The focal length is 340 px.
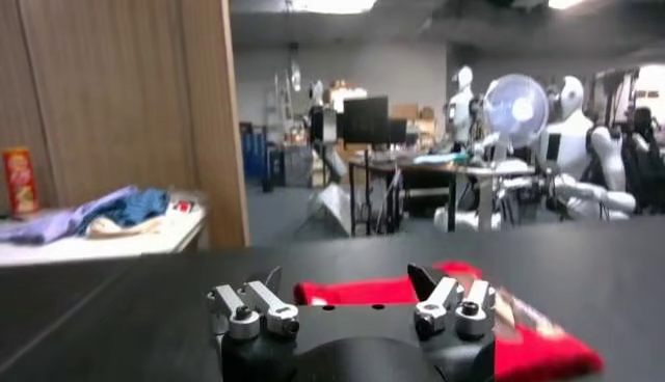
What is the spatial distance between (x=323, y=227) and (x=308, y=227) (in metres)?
0.168

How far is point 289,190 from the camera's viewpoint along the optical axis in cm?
589.9

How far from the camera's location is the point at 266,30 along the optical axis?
256.40 inches

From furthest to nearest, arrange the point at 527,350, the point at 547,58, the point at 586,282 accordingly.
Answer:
the point at 547,58 > the point at 586,282 > the point at 527,350

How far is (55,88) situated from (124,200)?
0.682 meters

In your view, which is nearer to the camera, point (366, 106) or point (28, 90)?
point (28, 90)

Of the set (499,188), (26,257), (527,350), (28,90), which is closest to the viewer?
(527,350)

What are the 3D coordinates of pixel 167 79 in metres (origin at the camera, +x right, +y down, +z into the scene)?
(-0.645, -0.440, 1.322)

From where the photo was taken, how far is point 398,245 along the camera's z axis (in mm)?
655

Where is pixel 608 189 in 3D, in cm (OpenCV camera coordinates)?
(138.3, -1.5, 169.9)

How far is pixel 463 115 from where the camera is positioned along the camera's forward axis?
2854 millimetres

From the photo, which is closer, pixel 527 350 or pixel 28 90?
pixel 527 350

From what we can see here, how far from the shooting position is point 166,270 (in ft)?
1.869

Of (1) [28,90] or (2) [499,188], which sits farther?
(2) [499,188]

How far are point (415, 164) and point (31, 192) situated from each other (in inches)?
72.06

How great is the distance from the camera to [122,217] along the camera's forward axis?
0.822 metres

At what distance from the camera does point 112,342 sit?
0.373 metres

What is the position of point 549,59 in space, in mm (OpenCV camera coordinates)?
(3931, -2415, 6158)

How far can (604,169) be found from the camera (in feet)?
5.547

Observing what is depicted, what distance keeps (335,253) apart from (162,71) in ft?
3.667

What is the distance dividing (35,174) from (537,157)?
2434 millimetres

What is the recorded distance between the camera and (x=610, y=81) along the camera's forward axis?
7.265 ft

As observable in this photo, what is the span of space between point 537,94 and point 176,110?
1667 millimetres
